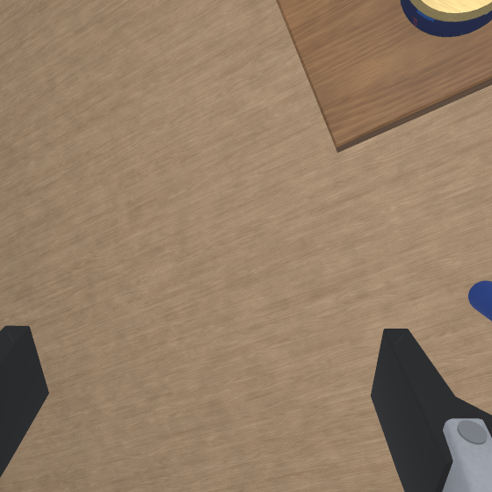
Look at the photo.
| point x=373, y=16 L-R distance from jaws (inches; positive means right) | 5 |
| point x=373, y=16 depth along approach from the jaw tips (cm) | 32 |
